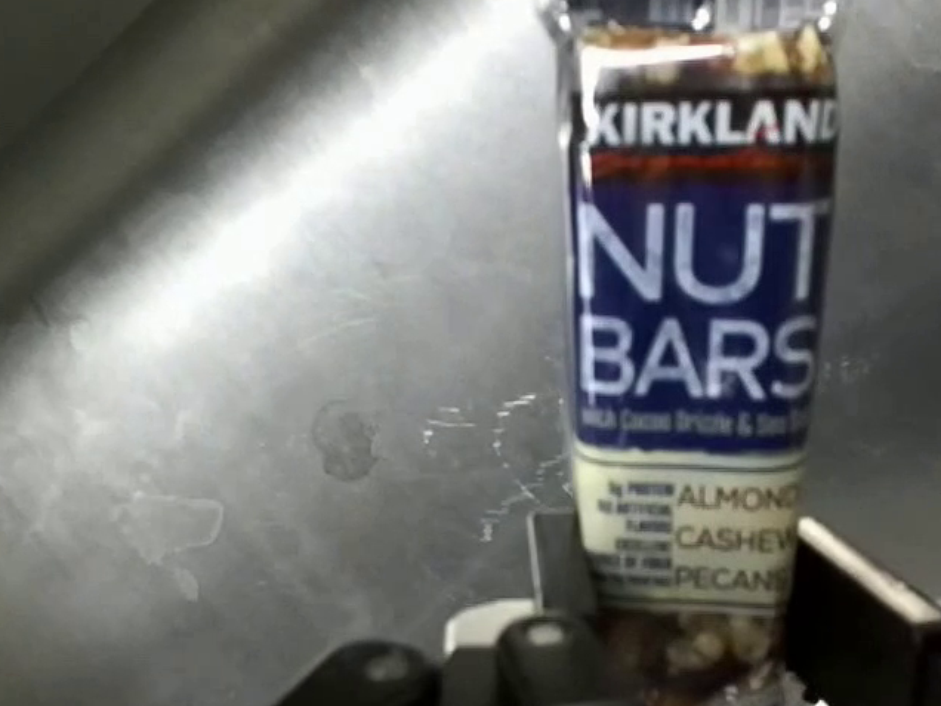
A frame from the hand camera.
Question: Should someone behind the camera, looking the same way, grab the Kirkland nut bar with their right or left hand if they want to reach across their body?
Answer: left

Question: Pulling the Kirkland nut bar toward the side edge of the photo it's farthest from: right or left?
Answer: left

